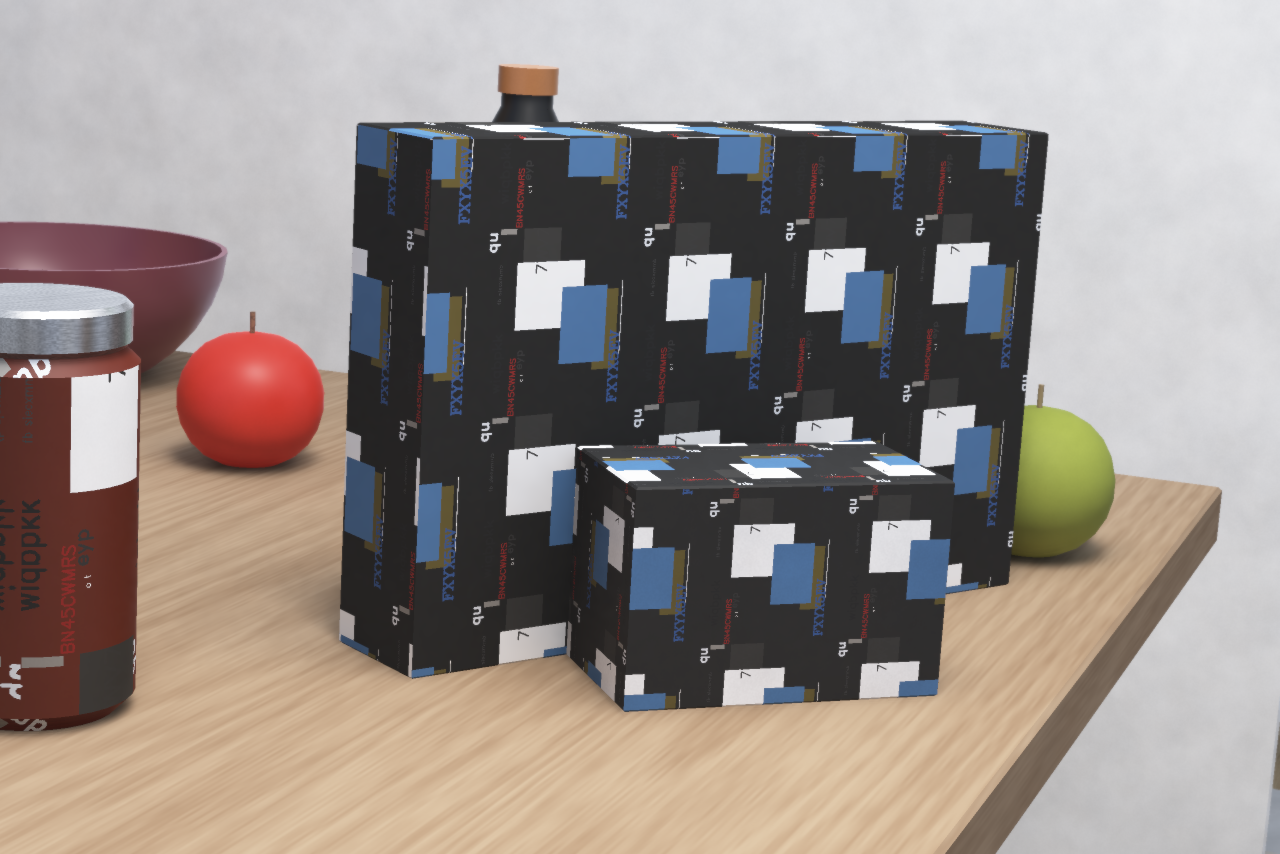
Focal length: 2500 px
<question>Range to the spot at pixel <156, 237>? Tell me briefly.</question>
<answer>Its depth is about 1442 mm.</answer>
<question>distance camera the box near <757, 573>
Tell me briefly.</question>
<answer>The depth is 859 mm.</answer>
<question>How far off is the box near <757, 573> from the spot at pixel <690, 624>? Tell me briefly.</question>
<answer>Roughly 29 mm.</answer>
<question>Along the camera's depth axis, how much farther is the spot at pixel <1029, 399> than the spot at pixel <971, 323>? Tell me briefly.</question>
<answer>623 mm more distance.</answer>
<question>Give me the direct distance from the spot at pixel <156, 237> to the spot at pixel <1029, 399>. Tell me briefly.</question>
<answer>573 mm</answer>
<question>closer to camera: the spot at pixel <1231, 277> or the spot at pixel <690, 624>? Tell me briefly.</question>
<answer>the spot at pixel <690, 624></answer>
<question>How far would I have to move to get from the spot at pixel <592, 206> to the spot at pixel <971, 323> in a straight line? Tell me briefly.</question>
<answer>Roughly 199 mm in a straight line.</answer>
